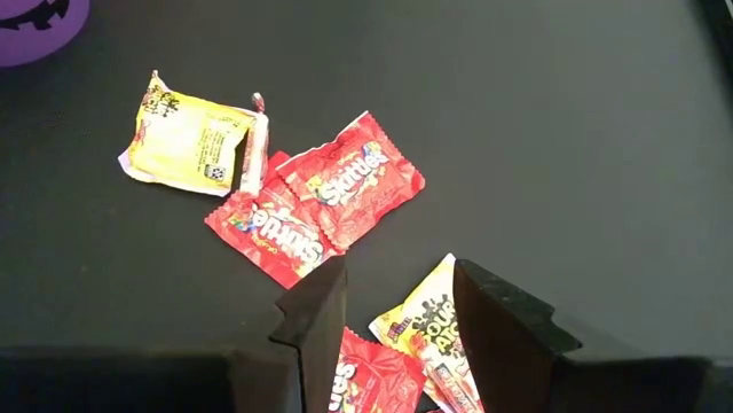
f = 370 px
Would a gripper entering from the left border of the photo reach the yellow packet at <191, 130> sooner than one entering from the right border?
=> yes
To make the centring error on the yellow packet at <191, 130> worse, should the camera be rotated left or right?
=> right
